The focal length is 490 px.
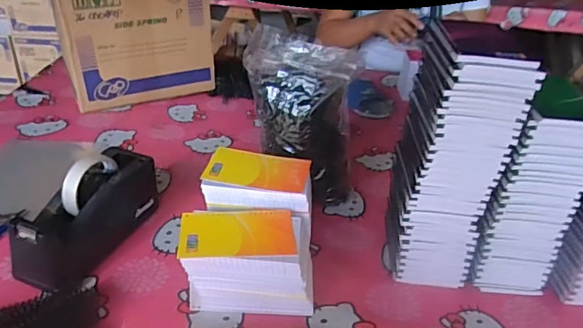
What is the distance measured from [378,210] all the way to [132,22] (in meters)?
0.60

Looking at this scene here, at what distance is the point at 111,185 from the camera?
0.65m

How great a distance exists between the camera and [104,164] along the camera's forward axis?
67.7 cm

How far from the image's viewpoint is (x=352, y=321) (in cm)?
59.0

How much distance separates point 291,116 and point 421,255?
0.813ft

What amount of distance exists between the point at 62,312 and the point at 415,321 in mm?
405

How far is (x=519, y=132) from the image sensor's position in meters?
0.53

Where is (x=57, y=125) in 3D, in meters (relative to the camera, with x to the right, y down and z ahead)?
(-0.457, -0.076, 0.965)

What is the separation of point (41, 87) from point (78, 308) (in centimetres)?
72.7

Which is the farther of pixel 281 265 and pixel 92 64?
pixel 92 64

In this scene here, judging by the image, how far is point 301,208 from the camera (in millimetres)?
621

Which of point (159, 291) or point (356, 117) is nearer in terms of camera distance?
point (159, 291)

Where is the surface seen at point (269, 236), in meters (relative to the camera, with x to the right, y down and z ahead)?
(-0.025, 0.084, 0.571)

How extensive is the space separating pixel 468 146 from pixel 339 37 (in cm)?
89.5

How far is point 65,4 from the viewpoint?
90.7cm

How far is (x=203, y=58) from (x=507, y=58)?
71.9cm

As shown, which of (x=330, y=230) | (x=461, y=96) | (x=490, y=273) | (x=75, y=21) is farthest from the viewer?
(x=75, y=21)

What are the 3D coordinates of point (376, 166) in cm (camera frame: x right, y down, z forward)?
(15.5, 0.4, 90.1)

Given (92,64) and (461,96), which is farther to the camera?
(92,64)

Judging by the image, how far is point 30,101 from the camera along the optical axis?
1051 millimetres

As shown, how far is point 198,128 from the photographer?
98.5 centimetres

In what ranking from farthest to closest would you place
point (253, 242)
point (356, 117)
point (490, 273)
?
point (356, 117)
point (490, 273)
point (253, 242)

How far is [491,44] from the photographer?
231.5 cm
